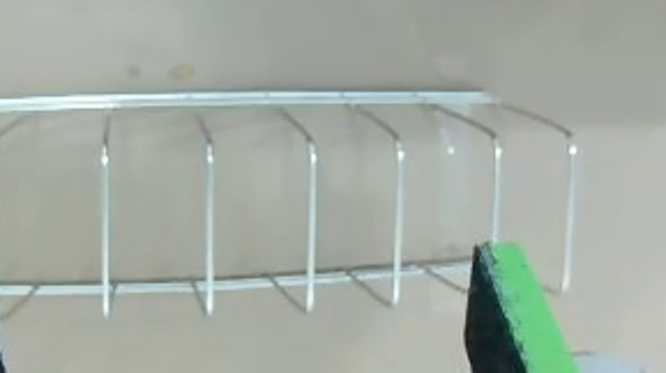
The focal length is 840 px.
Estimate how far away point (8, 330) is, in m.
0.388
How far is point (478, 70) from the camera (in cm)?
41.2
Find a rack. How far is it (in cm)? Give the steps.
Position in the image: (468, 113)
Edges: (192, 92), (195, 297)
Apparent size = sqrt((195 - 192)**2 + (297 - 92)**2) = 205 px
Real size ~ 9.9 cm
Distance from the camera = focal length * real size / apparent size = 840 * 9.9 / 205 = 40.6 cm
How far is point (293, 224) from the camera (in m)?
0.403
